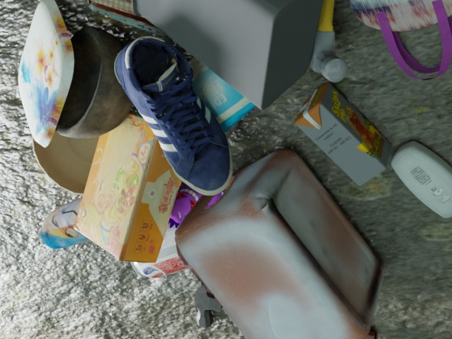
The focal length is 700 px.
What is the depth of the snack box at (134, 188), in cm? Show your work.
Edges: (148, 125), (110, 254)
Actual size across the view ≈ 19.6 cm
Apparent size = √((148 − 110)² + (254 − 125)²) = 134 px
Depth = focal length × actual size / apparent size = 700 × 19.6 / 134 = 102.4 cm
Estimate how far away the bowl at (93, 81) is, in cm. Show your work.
Edges: (102, 30), (84, 138)
Actual size across the view ≈ 15.9 cm
Apparent size = √((102 − 84)² + (138 − 30)²) = 109 px
Depth = focal length × actual size / apparent size = 700 × 15.9 / 109 = 102.1 cm
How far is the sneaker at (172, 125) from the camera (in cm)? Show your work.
Edges: (132, 40), (225, 188)
Actual size across the view ≈ 22.3 cm
Apparent size = √((225 − 132)² + (188 − 40)²) = 175 px
Depth = focal length × actual size / apparent size = 700 × 22.3 / 175 = 89.2 cm
